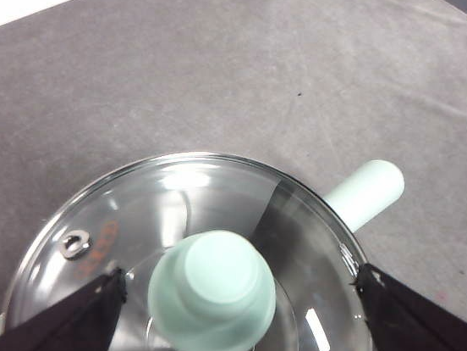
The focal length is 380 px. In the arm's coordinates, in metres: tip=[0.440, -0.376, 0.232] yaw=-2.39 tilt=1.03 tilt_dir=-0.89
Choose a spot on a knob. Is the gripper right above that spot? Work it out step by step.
Knob: at (211, 296)
Going straight down, the gripper lands at: (242, 289)
Error right in the picture ~ -0.010 m
Error up in the picture ~ -0.002 m
Picture right, in the arm's axes = (cos(yaw), sin(yaw)) = (cos(-2.39), sin(-2.39)) = (-0.731, -0.683)
Picture up, in the arm's axes = (-sin(yaw), cos(yaw)) = (0.683, -0.731)
Move = error right * picture right + error up * picture up = -0.010 * (-0.731, -0.683) + (-0.002) * (0.683, -0.731) = (0.006, 0.008) m
Target = tip + move = (0.440, -0.376) + (0.006, 0.008) = (0.446, -0.368) m
Distance to move = sqrt(0.006**2 + 0.008**2) = 0.010 m
Lined up (within 0.02 m)? 0.010 < 0.02, so yes
